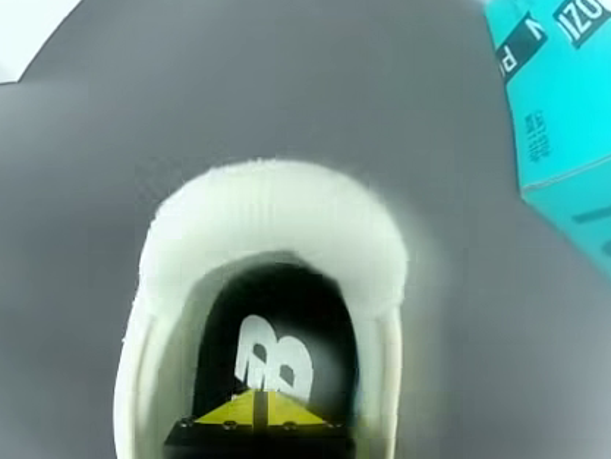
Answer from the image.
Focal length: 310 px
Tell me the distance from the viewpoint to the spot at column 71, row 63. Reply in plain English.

From where the picture was taken, the spot at column 71, row 63 is about 15.6 cm away.

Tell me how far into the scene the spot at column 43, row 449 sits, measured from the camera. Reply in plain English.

From where the picture was taken, the spot at column 43, row 449 is about 9.8 cm away.

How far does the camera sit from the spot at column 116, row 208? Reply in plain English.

The scene depth at the spot at column 116, row 208 is 14.3 cm.

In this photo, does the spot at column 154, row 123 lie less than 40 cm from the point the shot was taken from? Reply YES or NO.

YES.

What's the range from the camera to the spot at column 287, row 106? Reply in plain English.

The spot at column 287, row 106 appears at a camera distance of 17.7 cm.

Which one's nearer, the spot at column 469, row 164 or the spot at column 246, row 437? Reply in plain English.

Looking at the spot at column 469, row 164 and the spot at column 246, row 437, what sits nearer the lens is the spot at column 246, row 437.

